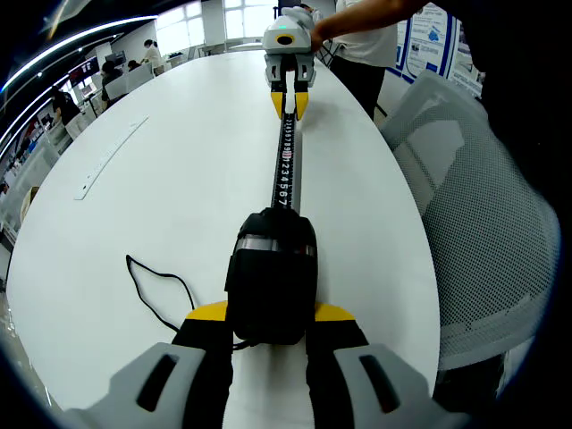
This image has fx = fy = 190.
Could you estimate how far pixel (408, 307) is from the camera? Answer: 5.6 inches.
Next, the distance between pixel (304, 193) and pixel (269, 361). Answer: 7.0 inches.
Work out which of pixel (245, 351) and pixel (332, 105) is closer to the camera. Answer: Pixel (245, 351).
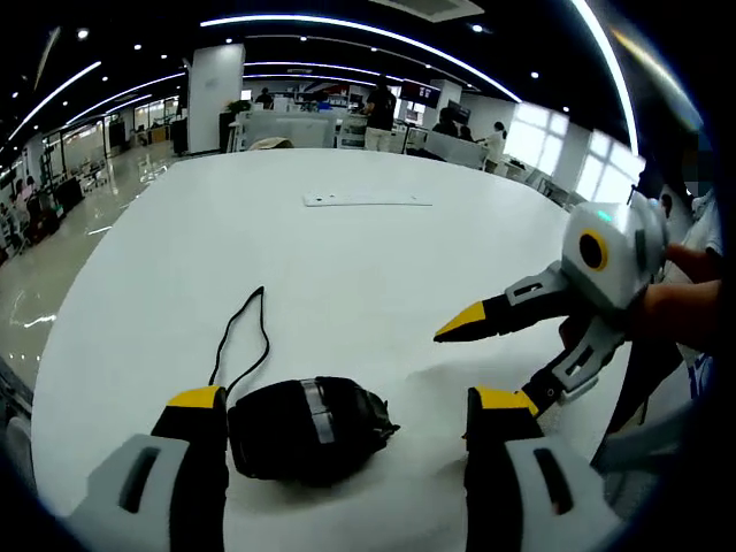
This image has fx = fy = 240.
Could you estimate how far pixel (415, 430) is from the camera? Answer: 6.4 inches.
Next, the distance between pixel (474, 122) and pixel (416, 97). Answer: 143.6 inches.
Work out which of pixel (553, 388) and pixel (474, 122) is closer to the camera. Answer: Pixel (553, 388).
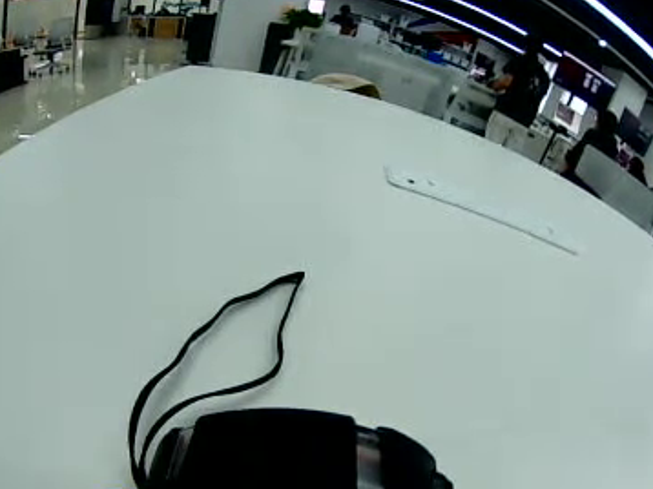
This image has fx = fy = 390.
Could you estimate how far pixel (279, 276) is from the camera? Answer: 9.6 inches.
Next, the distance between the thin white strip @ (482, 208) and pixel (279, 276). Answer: 12.7 inches.
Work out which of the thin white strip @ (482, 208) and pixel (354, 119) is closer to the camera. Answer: The thin white strip @ (482, 208).
